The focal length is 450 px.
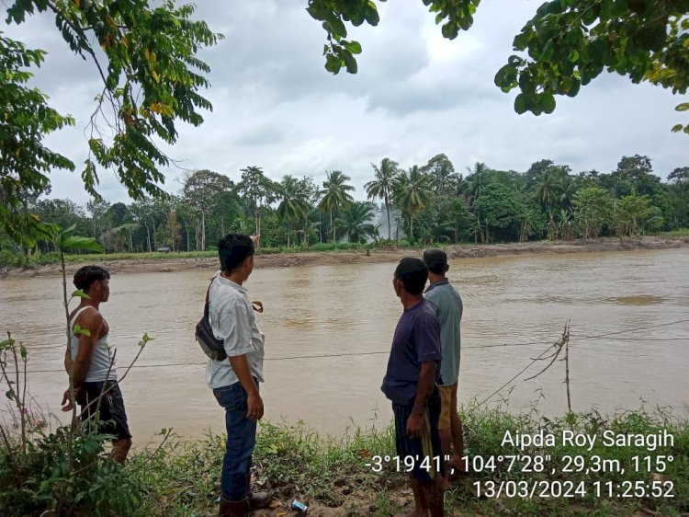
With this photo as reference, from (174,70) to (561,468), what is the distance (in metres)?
3.29

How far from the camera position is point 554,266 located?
27.9 m

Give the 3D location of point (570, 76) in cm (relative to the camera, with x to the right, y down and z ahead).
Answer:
(108, -87, 216)

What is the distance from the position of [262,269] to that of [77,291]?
112ft

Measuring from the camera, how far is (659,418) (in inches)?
178

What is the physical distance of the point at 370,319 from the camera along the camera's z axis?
12.2m

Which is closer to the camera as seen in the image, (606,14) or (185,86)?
(606,14)

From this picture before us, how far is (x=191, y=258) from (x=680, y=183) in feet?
197

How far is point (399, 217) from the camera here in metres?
50.8

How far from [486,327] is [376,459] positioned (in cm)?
809

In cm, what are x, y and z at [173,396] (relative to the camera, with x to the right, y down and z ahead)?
(-233, 187, 613)

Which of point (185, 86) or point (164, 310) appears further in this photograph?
point (164, 310)

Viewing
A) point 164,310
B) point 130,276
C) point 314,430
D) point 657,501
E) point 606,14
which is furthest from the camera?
point 130,276

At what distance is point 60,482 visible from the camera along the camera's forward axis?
1931mm

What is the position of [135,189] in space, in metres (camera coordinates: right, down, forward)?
(-1.32, -0.43, 2.84)

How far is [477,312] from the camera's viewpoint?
1271 centimetres

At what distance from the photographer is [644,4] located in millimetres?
1820

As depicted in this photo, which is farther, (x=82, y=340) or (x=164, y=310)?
(x=164, y=310)

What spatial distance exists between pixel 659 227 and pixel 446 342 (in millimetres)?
53821

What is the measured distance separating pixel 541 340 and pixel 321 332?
4.88 meters

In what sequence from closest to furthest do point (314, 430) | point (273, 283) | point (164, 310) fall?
1. point (314, 430)
2. point (164, 310)
3. point (273, 283)

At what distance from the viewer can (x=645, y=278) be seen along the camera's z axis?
62.3 feet

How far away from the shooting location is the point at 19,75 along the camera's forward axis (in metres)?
3.89
